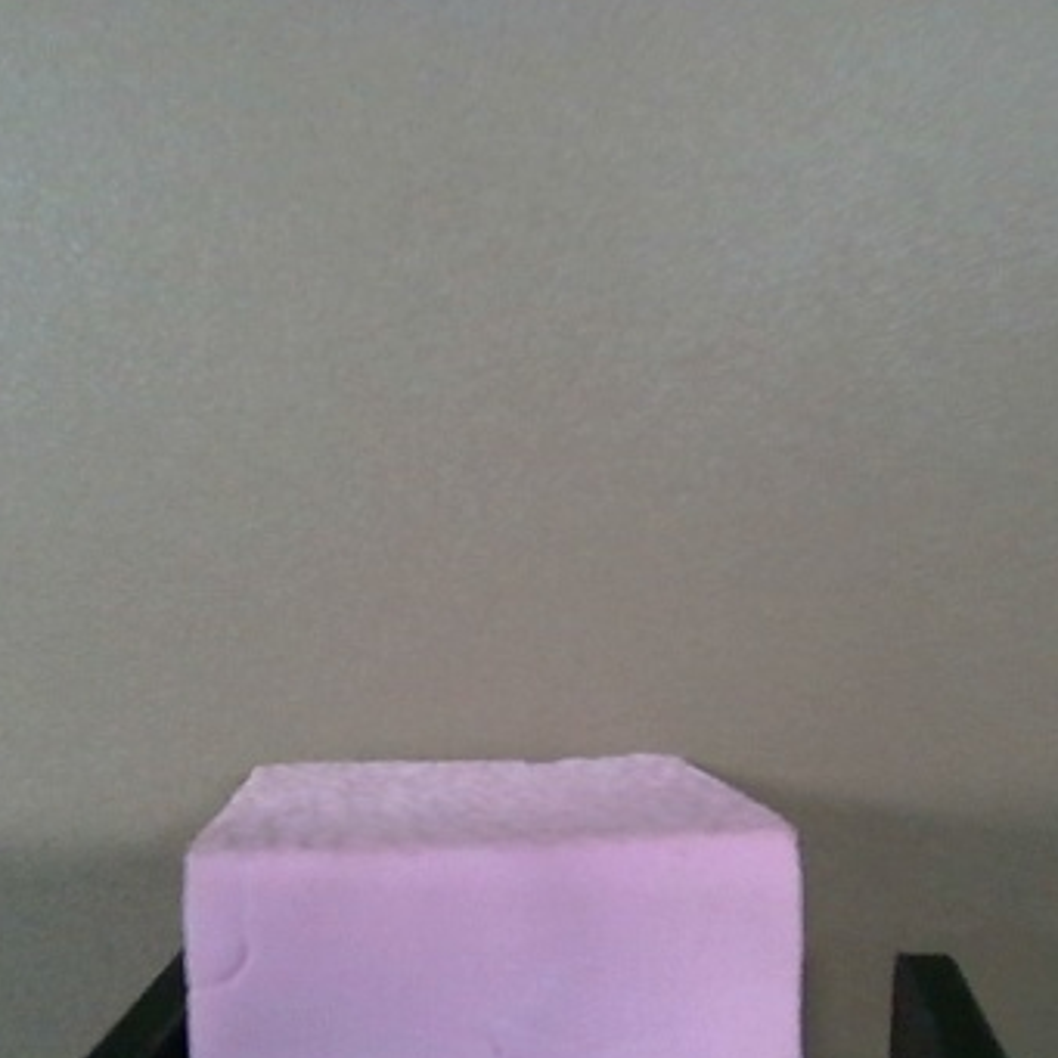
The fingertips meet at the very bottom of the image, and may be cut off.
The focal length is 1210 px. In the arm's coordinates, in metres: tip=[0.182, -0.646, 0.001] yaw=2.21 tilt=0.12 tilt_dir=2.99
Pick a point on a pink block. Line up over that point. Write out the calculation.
Pink block: pixel (494, 991)
Spot straight below the gripper: (569, 1024)
Gap right in the image: about -0.008 m
Gap up in the image: about 0.021 m
Image right, in the arm's axes = (cos(yaw), sin(yaw)) = (cos(2.21), sin(2.21)) = (-0.597, 0.803)
Image up, in the arm's axes = (-sin(yaw), cos(yaw)) = (-0.803, -0.597)
Move = gap right * image right + gap up * image up = -0.008 * (-0.597, 0.803) + 0.021 * (-0.803, -0.597) = (-0.012, -0.019) m
Goal = tip + move = (0.182, -0.646) + (-0.012, -0.019) = (0.170, -0.665) m
Length of the move = sqrt((-0.012)^2 + (-0.019)^2) = 0.022 m
Lined up to begin with (within 0.02 m)? 0.022 >= 0.02, so no
